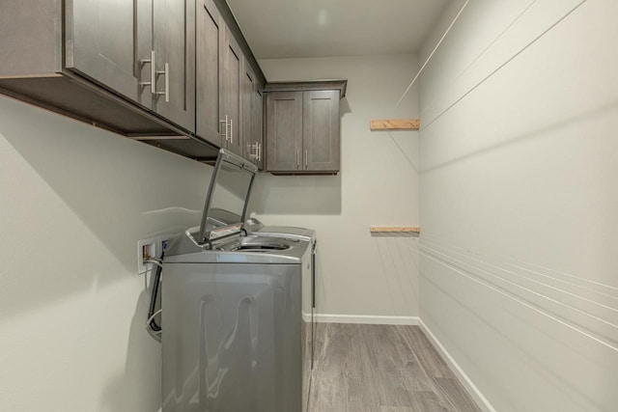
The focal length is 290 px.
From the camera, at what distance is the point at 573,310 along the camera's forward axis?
1115mm

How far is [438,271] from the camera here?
2.54m

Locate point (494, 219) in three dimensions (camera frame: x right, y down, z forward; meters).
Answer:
(1.05, 0.08, 1.63)

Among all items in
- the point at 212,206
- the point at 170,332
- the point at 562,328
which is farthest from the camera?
the point at 212,206

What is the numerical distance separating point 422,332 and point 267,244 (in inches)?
75.9

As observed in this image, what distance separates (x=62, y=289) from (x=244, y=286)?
0.67 meters

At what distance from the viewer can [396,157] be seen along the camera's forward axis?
123 inches

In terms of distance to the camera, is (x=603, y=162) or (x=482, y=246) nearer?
(x=603, y=162)

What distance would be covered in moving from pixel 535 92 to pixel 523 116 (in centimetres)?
12

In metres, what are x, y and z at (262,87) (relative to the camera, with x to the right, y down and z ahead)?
(-0.46, -1.16, 2.83)

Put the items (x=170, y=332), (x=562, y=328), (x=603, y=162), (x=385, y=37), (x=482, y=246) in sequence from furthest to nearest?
1. (x=385, y=37)
2. (x=482, y=246)
3. (x=170, y=332)
4. (x=562, y=328)
5. (x=603, y=162)

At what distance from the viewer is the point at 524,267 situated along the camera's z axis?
1.39m

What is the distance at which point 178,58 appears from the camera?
1165 mm

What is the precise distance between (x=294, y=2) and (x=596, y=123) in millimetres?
2111

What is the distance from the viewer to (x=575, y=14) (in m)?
1.10

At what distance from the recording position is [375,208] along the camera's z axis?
10.3ft

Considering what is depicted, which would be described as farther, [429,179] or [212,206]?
[429,179]

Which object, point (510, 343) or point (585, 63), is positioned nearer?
point (585, 63)

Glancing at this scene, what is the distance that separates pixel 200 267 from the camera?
141 cm

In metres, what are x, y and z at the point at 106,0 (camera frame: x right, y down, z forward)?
(-0.55, -0.56, 0.79)

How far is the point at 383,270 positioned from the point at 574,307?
2.05 meters

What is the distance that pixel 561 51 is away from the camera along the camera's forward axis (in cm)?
117

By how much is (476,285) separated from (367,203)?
57.9 inches
